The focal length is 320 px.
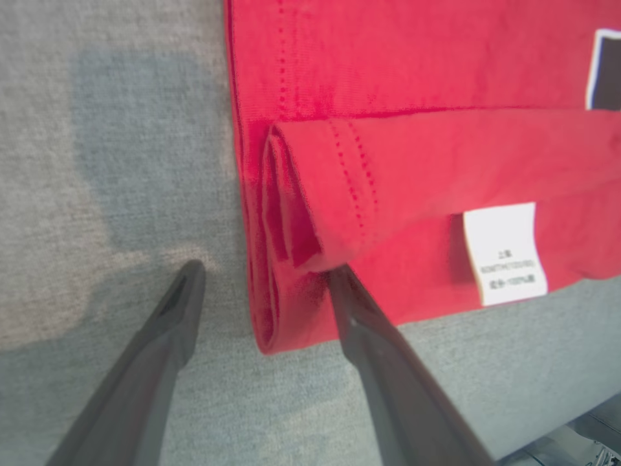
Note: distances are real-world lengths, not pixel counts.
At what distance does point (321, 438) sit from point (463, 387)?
0.250 feet

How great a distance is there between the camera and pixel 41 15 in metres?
0.06

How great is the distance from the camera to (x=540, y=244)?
0.450 feet

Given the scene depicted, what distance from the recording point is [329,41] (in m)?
0.09

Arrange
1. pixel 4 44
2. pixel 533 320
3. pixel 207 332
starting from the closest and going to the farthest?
pixel 4 44 → pixel 207 332 → pixel 533 320

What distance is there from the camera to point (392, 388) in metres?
0.07

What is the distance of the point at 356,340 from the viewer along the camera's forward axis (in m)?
0.08

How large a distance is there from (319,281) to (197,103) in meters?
0.06

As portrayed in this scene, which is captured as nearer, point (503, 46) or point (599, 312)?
point (503, 46)

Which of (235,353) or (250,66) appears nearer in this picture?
(250,66)

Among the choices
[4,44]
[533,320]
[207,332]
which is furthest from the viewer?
[533,320]

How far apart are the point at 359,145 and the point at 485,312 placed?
11.0cm

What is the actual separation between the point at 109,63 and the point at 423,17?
0.09 m

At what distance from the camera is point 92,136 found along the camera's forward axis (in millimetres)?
72

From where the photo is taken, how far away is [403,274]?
0.388ft

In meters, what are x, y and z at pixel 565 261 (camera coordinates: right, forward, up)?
(0.111, 0.147, -0.012)

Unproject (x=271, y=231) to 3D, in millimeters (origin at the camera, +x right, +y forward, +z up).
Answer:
(-11, 88, 1)

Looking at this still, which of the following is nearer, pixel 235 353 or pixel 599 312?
pixel 235 353

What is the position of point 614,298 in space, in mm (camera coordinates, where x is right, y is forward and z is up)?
(183, 201, -39)

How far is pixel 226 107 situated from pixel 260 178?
0.02 m

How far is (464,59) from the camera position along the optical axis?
10.7 cm

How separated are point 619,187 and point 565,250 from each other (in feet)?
0.14

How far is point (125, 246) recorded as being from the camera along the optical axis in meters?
0.08
